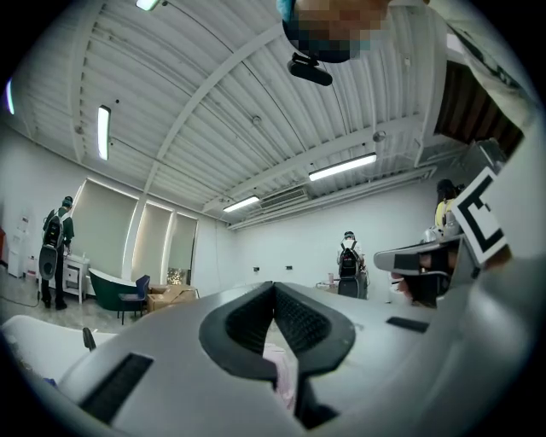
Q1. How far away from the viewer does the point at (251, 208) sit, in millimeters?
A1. 4047 millimeters, roughly.

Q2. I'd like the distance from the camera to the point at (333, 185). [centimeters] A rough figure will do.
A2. Maybe 300 centimeters.

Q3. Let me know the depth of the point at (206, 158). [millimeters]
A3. The depth is 2120 millimeters.

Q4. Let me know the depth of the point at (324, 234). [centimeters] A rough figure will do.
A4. It's about 310 centimeters away.

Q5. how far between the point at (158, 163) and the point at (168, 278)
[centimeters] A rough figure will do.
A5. Around 301 centimeters.

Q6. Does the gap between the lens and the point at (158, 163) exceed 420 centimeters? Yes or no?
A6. no

